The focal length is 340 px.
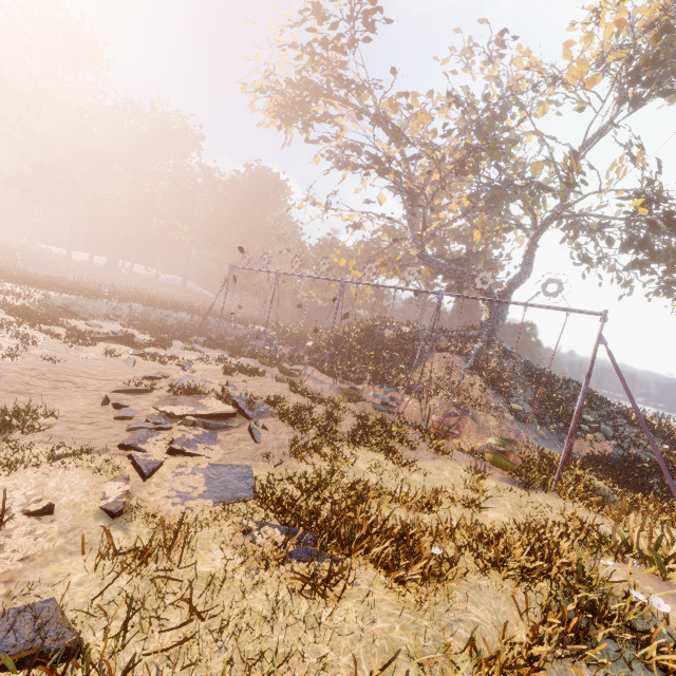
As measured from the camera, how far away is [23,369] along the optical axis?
32.3ft

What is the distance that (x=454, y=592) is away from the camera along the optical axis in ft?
15.1

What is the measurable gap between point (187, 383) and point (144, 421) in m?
4.37

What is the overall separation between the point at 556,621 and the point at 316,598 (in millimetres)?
2945

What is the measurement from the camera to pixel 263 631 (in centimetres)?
359

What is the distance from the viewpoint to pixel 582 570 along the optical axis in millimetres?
5703

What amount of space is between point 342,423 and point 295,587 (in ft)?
29.3

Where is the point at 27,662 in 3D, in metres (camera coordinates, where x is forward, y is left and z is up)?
(2.94, 2.70, -2.82)

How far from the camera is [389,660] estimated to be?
10.3 feet

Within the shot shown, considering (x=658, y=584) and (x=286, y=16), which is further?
(x=286, y=16)

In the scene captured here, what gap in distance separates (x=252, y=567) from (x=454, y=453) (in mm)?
9441

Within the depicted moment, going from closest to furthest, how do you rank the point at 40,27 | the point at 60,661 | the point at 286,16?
the point at 60,661
the point at 286,16
the point at 40,27

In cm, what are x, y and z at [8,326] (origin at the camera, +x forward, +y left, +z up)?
(1423, 1385, 47)

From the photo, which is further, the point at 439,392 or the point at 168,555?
the point at 439,392

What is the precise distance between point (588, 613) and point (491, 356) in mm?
21721

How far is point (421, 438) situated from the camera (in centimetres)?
1316

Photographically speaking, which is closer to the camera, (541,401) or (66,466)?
(66,466)

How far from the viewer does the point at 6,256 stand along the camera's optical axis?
4641 centimetres

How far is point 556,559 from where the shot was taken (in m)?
5.59

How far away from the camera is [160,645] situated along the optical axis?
3322 millimetres

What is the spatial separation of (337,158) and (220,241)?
36355 mm

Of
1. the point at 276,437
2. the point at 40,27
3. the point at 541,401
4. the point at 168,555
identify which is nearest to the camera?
the point at 168,555

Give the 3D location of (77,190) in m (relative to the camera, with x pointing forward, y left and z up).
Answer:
(53.91, 41.52, 23.50)
